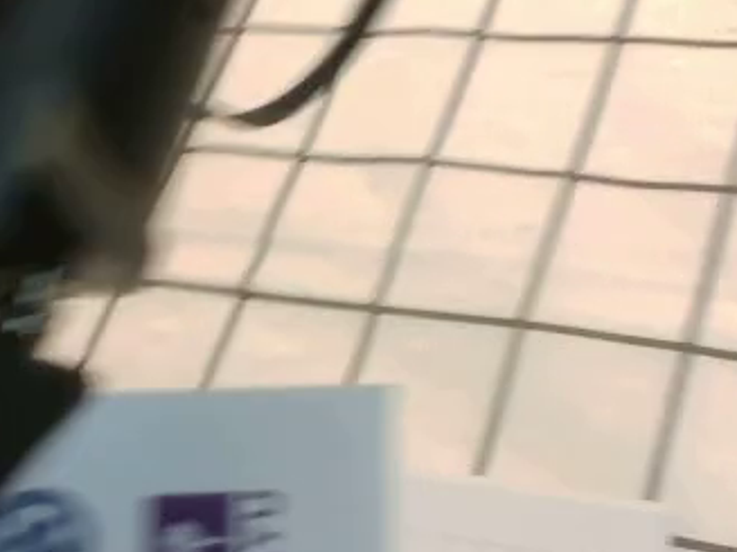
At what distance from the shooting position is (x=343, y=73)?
44.2 cm

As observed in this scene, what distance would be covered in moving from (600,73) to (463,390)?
0.372ft

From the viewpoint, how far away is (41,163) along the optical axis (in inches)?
6.42

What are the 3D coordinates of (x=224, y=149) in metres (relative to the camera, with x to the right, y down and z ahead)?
(-0.046, -0.041, 0.437)

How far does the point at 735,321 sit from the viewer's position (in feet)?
1.172

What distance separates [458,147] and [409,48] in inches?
1.86

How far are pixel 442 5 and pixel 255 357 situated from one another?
13.9 centimetres

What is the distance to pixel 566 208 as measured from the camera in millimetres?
391

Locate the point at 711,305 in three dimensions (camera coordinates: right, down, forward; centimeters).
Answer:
(8.7, 0.8, 36.1)

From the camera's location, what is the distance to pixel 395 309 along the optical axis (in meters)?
0.385

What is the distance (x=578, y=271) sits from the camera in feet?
1.238

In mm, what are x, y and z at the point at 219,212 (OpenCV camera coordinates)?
(-46, -20, 422)

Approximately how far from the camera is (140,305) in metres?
0.409

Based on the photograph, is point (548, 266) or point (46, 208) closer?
point (46, 208)

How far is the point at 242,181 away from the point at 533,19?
10.4 centimetres

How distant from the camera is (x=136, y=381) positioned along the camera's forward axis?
1.289ft

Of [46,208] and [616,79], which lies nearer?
[46,208]

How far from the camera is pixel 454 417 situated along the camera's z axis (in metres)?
0.361

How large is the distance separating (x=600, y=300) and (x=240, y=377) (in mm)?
101

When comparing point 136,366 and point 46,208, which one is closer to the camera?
point 46,208

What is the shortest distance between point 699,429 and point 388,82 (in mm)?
156
